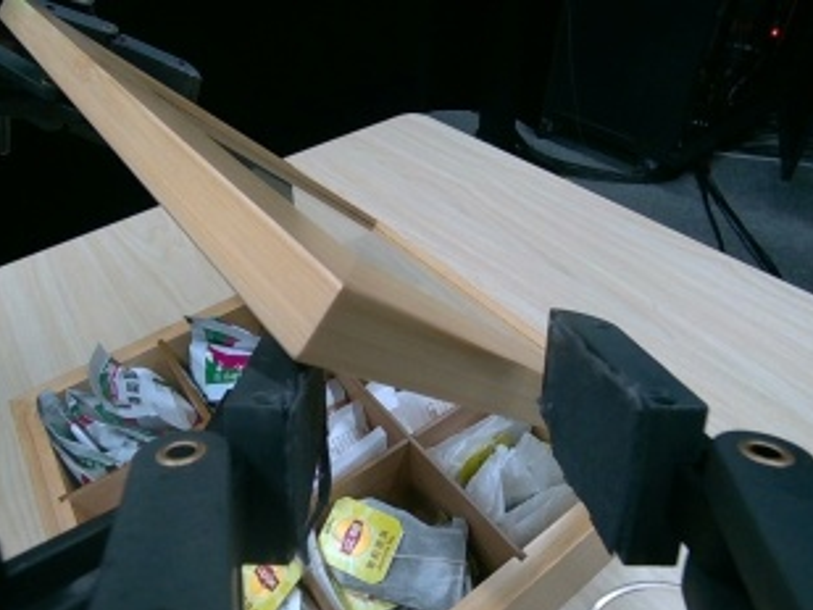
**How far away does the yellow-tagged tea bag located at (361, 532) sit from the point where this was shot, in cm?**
24.1cm

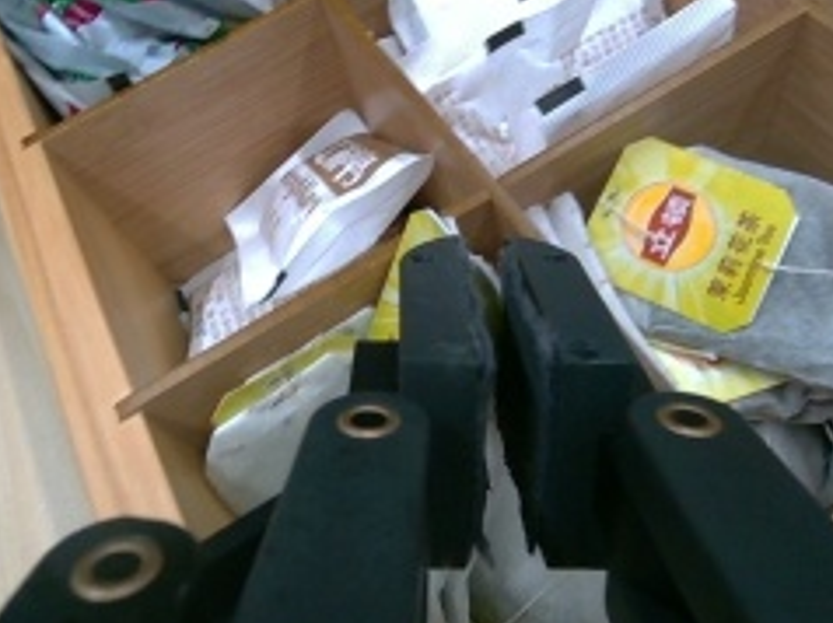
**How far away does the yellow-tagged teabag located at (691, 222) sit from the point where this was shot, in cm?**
13.4cm

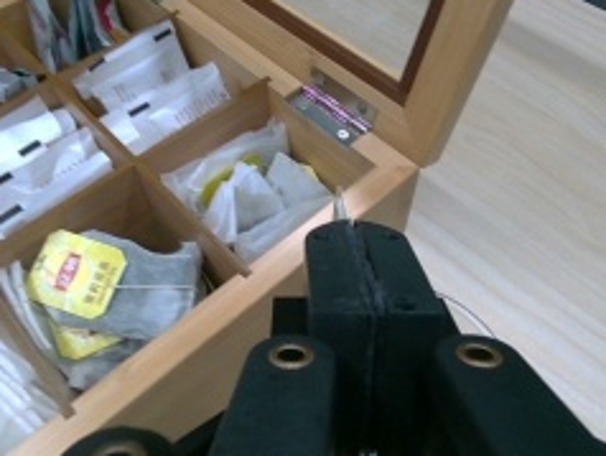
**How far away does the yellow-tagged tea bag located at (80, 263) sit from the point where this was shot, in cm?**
20.7cm

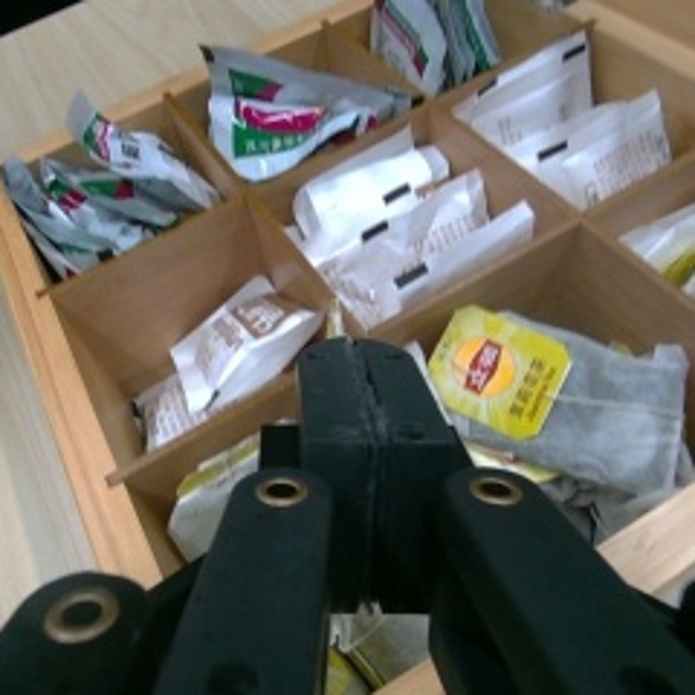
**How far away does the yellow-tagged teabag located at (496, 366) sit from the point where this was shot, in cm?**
16.2cm

